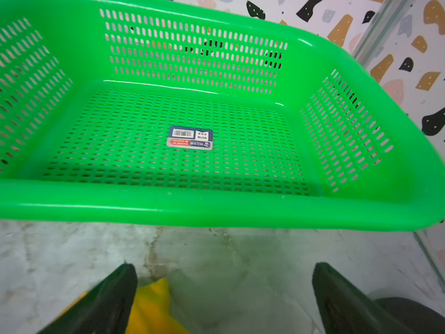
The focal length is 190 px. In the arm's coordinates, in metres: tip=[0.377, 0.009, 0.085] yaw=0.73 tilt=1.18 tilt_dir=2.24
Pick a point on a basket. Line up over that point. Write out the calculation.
Basket: at (194, 205)
Where the gripper would land: (213, 296)
Gap right in the picture ~ -0.019 m
Gap up in the picture ~ 0.019 m
Picture right, in the arm's axes = (cos(yaw), sin(yaw)) = (cos(0.73), sin(0.73)) = (0.745, 0.667)
Picture up, in the arm's axes = (-sin(yaw), cos(yaw)) = (-0.667, 0.745)
Move = gap right * picture right + gap up * picture up = -0.019 * (0.745, 0.667) + 0.019 * (-0.667, 0.745) = (-0.027, 0.001) m
Goal = tip + move = (0.377, 0.009) + (-0.027, 0.001) = (0.350, 0.010) m
Distance to move = sqrt((-0.027)**2 + 0.001**2) = 0.027 m
Lined up already (within 0.02 m)? 0.027 >= 0.02, so no
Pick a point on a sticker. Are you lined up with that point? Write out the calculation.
Sticker: at (190, 137)
Where the gripper would land: (213, 296)
Gap right in the picture ~ -0.038 m
Gap up in the picture ~ 0.155 m
Picture right, in the arm's axes = (cos(yaw), sin(yaw)) = (cos(0.73), sin(0.73)) = (0.745, 0.667)
Picture up, in the arm's axes = (-sin(yaw), cos(yaw)) = (-0.667, 0.745)
Move = gap right * picture right + gap up * picture up = -0.038 * (0.745, 0.667) + 0.155 * (-0.667, 0.745) = (-0.132, 0.090) m
Goal = tip + move = (0.377, 0.009) + (-0.132, 0.090) = (0.245, 0.099) m
Distance to move = sqrt((-0.132)**2 + 0.090**2) = 0.160 m
Lined up (within 0.02 m)? 0.160 >= 0.02, so no
